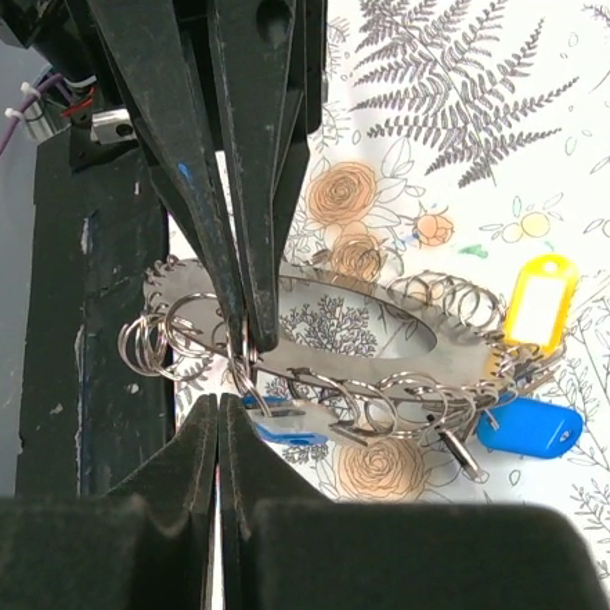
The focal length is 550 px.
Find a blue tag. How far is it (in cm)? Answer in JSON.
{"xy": [533, 428], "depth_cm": 20.4}
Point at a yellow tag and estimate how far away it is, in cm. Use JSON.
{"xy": [548, 277], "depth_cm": 23.1}
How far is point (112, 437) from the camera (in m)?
0.33
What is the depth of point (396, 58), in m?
0.31
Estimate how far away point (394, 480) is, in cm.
23.7
